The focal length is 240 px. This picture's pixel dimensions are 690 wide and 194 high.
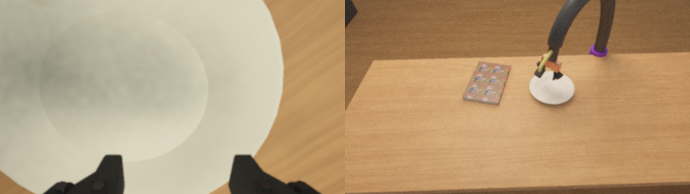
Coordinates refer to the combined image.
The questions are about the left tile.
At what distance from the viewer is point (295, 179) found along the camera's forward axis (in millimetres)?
231

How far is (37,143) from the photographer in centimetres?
17.2

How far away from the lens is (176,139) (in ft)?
0.625

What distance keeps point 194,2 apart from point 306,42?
8.5cm

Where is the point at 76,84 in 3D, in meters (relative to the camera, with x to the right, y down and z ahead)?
(-0.064, -0.008, 0.160)

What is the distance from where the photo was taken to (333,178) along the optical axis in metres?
0.235

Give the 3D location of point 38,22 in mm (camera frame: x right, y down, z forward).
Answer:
(-76, -42, 135)

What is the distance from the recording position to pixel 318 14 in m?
0.160

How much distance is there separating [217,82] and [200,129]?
41 millimetres

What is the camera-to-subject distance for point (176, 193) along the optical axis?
200 mm

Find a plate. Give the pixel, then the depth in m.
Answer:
(115,66), 0.157 m

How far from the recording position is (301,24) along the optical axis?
0.529 ft

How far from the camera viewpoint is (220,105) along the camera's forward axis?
17.5cm
